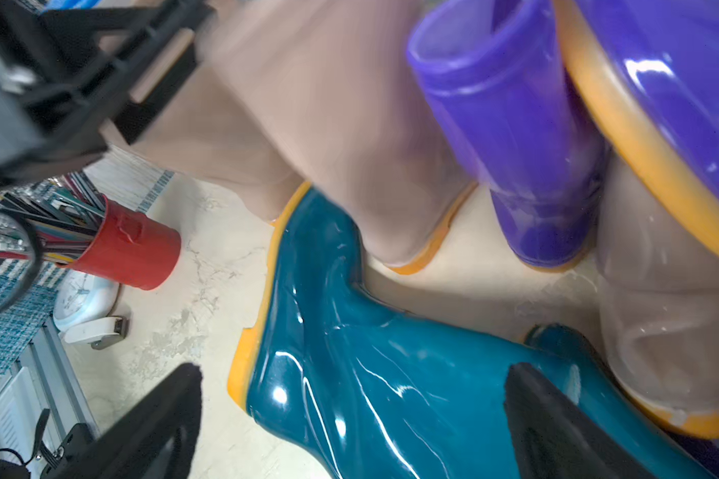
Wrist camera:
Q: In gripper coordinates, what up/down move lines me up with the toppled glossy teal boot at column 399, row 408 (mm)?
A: 159 mm down
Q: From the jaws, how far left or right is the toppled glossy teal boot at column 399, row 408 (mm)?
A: 32 mm right
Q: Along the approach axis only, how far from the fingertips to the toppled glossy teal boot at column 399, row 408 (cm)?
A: 9.8 cm
